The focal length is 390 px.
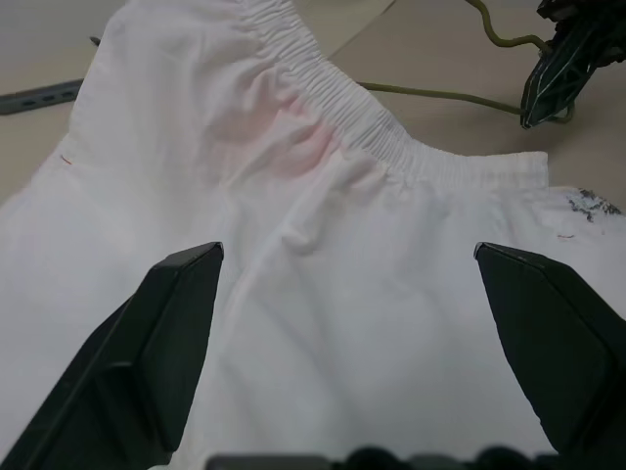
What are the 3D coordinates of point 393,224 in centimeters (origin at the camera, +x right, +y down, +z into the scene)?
(4.6, -0.6, 22.1)

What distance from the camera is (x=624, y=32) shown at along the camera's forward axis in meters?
0.241

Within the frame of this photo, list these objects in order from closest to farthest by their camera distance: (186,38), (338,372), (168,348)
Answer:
(168,348), (338,372), (186,38)

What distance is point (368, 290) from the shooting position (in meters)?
0.200

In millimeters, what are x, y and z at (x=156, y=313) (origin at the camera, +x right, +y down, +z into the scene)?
(-27, 13, 66)

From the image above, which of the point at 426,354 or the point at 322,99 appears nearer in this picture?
the point at 426,354

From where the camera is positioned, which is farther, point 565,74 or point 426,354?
point 565,74

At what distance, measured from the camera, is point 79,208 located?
245 millimetres

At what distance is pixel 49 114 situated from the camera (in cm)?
41.7

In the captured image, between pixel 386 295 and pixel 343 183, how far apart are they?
0.071 m

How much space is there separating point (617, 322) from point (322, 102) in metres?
0.200

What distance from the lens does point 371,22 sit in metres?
0.579

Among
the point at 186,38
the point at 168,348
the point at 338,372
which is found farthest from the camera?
the point at 186,38

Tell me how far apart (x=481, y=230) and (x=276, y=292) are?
0.124m

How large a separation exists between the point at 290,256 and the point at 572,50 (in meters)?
0.228

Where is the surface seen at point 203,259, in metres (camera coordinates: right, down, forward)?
(-0.025, 0.005, 0.087)

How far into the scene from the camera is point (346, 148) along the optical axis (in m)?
0.234

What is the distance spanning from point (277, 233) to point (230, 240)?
0.028 m

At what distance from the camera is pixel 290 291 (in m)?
0.195

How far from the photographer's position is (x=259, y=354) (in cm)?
17.7

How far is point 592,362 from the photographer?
63 mm

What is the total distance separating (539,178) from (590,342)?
0.730ft

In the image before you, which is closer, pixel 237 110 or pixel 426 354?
pixel 426 354
